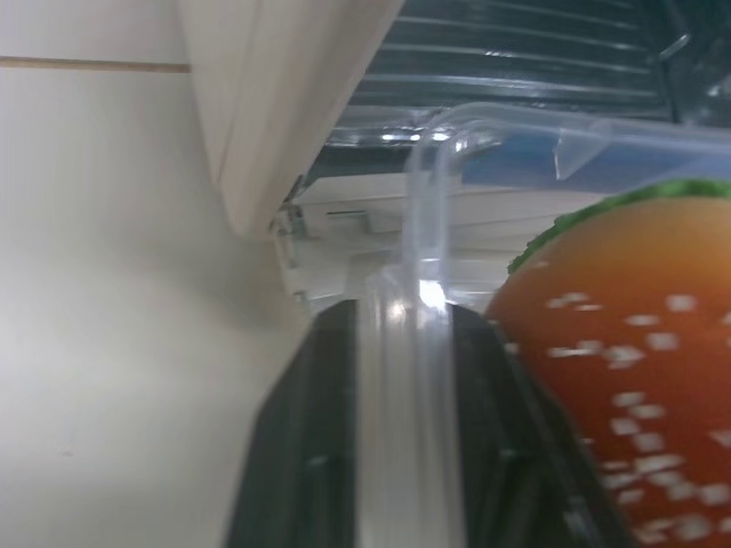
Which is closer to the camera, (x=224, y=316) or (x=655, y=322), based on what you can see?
(x=655, y=322)

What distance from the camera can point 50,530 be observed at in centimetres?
12.7

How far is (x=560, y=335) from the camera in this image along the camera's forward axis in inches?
3.01

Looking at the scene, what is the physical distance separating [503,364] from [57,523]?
135 mm

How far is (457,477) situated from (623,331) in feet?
0.117

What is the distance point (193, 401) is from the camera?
5.77 inches

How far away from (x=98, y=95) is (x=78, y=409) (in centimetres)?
10.9

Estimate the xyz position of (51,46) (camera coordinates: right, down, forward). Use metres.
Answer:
(-0.113, -0.083, 0.161)

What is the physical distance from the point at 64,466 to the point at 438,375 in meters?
0.117

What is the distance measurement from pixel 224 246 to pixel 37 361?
6.6cm

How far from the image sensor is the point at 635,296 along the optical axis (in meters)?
0.073

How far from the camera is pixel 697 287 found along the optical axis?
0.070m

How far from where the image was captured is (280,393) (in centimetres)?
7.0

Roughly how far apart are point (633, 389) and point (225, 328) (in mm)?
123

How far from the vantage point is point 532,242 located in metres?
0.102

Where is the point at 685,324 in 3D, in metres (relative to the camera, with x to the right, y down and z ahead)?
(0.049, 0.008, 0.069)

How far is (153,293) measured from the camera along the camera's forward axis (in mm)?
151

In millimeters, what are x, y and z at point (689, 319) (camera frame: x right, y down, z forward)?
(50, 7, 69)

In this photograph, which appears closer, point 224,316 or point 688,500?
point 688,500

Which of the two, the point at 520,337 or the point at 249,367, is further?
the point at 249,367

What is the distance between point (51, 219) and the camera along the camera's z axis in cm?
14.7
